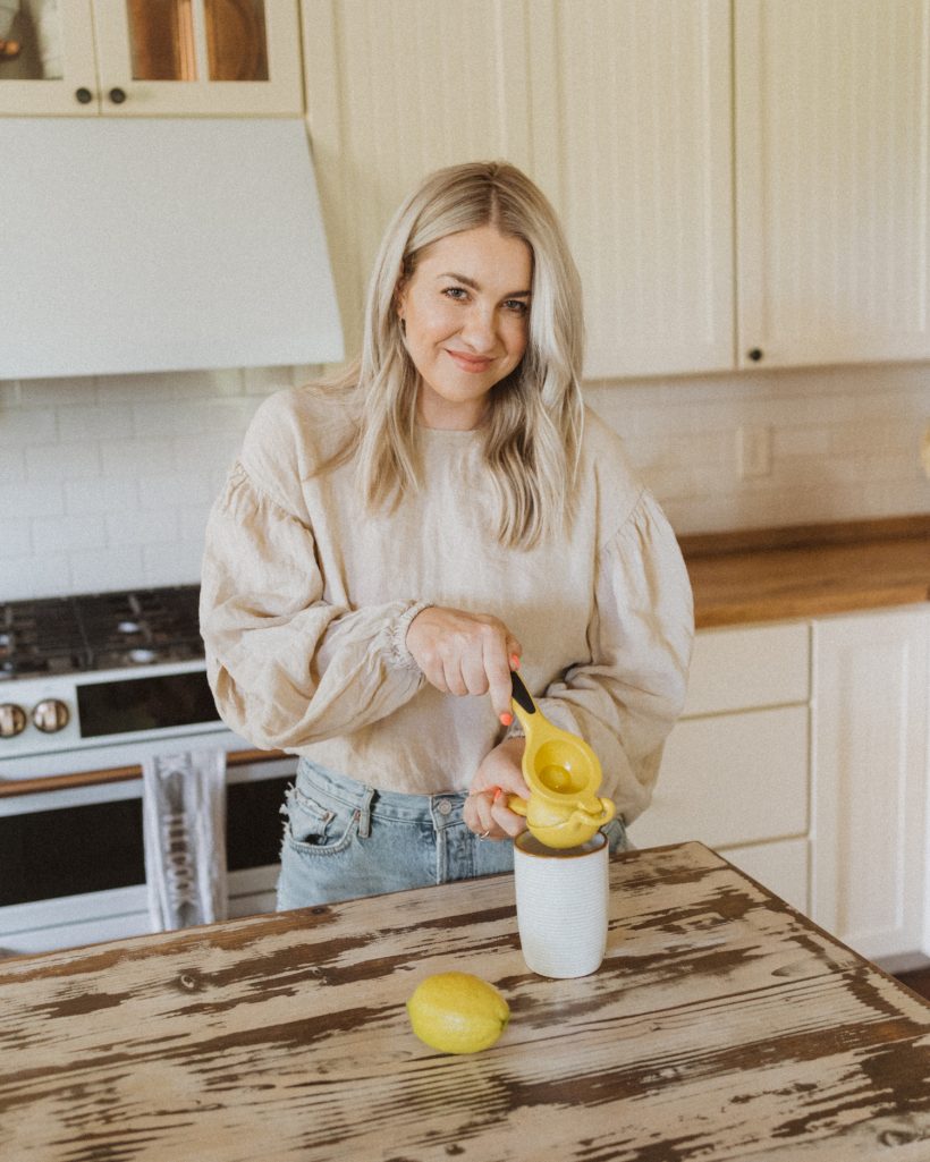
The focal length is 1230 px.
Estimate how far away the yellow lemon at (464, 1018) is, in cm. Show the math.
Edge pixels: (407, 1013), (509, 1013)
True span ≈ 7.8 cm
Apparent span = 509 − 407 = 102 px
Depth = focal length × true span ÷ apparent span = 1230 × 7.8 ÷ 102 = 94.1 cm
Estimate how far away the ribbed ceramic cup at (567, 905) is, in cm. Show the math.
Edge pixels: (561, 850), (561, 980)
True span ≈ 11.1 cm
Apparent span = 980 − 850 = 130 px
Depth = focal length × true span ÷ apparent span = 1230 × 11.1 ÷ 130 = 105.0 cm
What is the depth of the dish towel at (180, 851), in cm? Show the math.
Edge pixels: (184, 752), (186, 928)
True span ≈ 32.0 cm
Apparent span = √((186 − 184)² + (928 − 752)²) = 176 px
Depth = focal length × true span ÷ apparent span = 1230 × 32.0 ÷ 176 = 223.6 cm
